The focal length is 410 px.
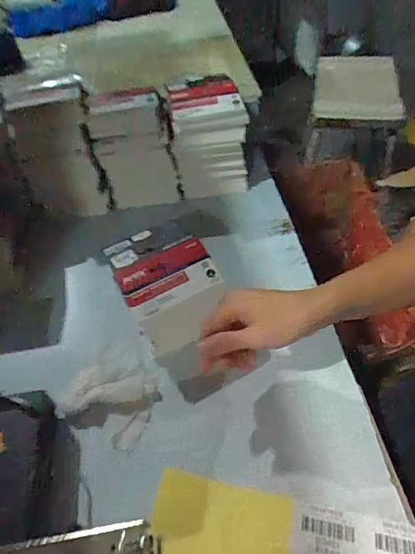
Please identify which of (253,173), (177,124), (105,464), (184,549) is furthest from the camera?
(253,173)

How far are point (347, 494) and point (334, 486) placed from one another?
12 mm

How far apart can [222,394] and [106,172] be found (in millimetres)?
359

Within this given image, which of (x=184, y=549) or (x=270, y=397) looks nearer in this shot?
(x=184, y=549)

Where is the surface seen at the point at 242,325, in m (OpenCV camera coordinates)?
(0.032, 0.044, 0.371)

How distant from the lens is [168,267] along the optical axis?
1.458ft

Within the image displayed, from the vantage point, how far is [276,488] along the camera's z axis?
37.2 cm

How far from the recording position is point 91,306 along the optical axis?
20.55 inches

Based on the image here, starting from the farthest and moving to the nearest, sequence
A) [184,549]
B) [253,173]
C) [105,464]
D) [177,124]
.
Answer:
1. [253,173]
2. [177,124]
3. [105,464]
4. [184,549]

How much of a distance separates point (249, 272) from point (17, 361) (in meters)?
0.310

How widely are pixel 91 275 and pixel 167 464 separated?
271mm

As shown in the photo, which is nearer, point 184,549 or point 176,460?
point 184,549

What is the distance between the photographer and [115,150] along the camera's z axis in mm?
569

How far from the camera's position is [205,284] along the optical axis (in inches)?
17.33

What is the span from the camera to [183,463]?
39.0 centimetres

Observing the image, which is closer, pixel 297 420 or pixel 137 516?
pixel 137 516

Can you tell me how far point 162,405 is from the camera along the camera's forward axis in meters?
0.431

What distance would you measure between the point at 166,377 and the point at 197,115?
1.174ft

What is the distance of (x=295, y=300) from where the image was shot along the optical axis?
368mm

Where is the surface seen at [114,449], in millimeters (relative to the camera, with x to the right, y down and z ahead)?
(-92, 171, 402)

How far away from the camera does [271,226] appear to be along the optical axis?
59.2cm

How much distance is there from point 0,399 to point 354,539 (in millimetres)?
340

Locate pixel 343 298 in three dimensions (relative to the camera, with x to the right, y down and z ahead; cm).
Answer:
(11.9, 1.9, 35.9)
